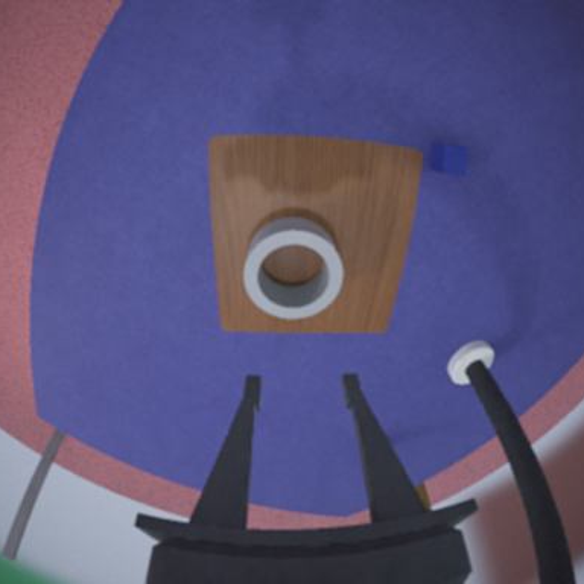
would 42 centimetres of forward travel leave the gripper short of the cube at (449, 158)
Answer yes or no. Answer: No.
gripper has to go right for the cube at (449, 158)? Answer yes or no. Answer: Yes.
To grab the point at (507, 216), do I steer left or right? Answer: Should be right.
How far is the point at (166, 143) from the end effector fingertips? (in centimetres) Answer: It measures 27.7 centimetres.
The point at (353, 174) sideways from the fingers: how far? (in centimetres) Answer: It comes to 6.8 centimetres to the right.
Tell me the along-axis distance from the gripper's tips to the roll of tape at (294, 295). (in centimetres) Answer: Close to 19.4 centimetres.
